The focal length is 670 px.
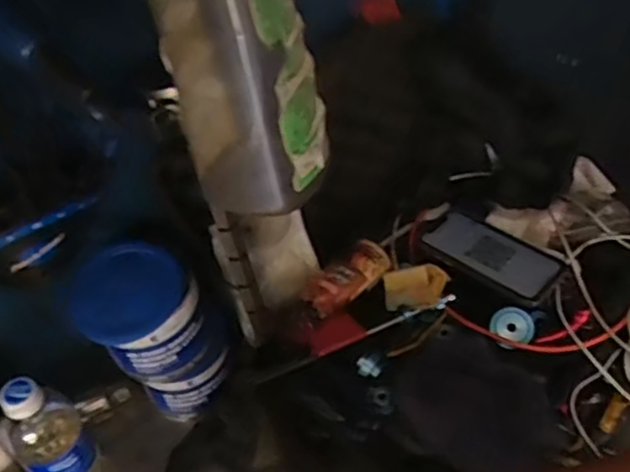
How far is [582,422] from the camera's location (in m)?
0.66

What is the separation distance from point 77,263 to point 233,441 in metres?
0.23

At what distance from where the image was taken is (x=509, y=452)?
570 mm

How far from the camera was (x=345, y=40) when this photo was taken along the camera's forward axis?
67.4cm

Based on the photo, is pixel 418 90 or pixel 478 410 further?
pixel 418 90

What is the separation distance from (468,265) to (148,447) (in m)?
0.39

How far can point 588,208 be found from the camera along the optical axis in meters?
0.76

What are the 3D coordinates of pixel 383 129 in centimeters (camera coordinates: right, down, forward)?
(7.7, -11.8, 74.0)

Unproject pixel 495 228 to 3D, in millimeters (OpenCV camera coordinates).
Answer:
(202, -8, 745)

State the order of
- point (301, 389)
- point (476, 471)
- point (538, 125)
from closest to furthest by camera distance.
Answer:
point (476, 471)
point (301, 389)
point (538, 125)

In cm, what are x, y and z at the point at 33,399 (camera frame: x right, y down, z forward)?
(-23.9, 13.9, 56.5)

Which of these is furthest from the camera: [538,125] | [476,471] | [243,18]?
[538,125]

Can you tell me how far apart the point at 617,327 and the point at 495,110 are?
0.25 m

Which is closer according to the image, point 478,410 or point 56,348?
point 478,410

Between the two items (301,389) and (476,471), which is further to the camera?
(301,389)

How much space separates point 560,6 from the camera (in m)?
0.67

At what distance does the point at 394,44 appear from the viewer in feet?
2.18

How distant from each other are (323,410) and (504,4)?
1.537 feet

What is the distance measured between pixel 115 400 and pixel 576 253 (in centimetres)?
52.5

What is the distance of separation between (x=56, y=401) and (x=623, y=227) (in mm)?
611

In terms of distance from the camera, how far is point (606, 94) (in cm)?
78.8

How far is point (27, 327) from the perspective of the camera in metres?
0.65

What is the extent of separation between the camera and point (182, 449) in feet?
2.20
